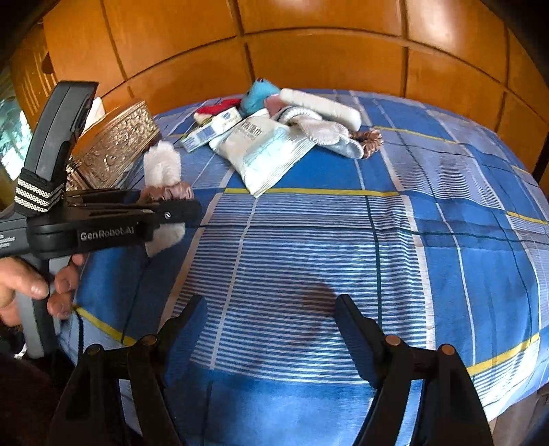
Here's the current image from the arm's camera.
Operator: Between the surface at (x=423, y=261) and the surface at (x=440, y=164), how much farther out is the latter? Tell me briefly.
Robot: My estimate is 6.8 cm.
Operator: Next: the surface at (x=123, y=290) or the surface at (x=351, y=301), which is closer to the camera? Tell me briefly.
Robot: Looks like the surface at (x=351, y=301).
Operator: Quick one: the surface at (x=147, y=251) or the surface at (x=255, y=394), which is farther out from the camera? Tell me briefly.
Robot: The surface at (x=147, y=251) is further.
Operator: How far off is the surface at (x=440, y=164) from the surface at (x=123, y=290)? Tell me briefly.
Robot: 36.6 cm
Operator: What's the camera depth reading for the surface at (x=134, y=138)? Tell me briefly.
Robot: Close to 22.5 cm.
